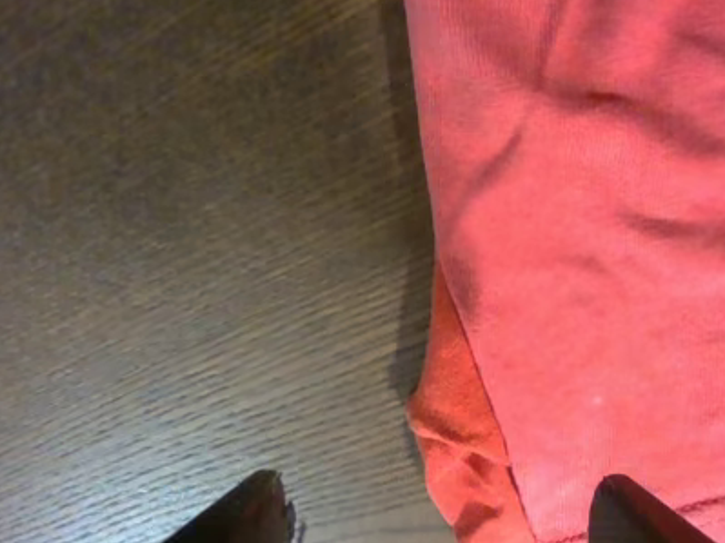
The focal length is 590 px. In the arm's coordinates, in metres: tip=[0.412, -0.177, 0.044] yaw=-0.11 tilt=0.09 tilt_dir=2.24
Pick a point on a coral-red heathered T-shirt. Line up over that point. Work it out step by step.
Coral-red heathered T-shirt: at (716, 235)
Spot straight below the gripper: (451, 359)
Error right in the image ≈ 0.057 m
Error up in the image ≈ 0.031 m
Image right, in the arm's axes = (cos(yaw), sin(yaw)) = (cos(-0.11), sin(-0.11)) = (0.994, -0.110)
Image up, in the arm's axes = (-sin(yaw), cos(yaw)) = (0.110, 0.994)
Move = error right × image right + error up × image up = 0.057 × (0.994, -0.110) + 0.031 × (0.110, 0.994) = (0.060, 0.025) m
Target = tip + move = (0.412, -0.177) + (0.060, 0.025) = (0.472, -0.152) m
Distance to move = √(0.060² + 0.025²) = 0.065 m
Lined up before moving (within 0.02 m)? 0.065 ≥ 0.02, so no
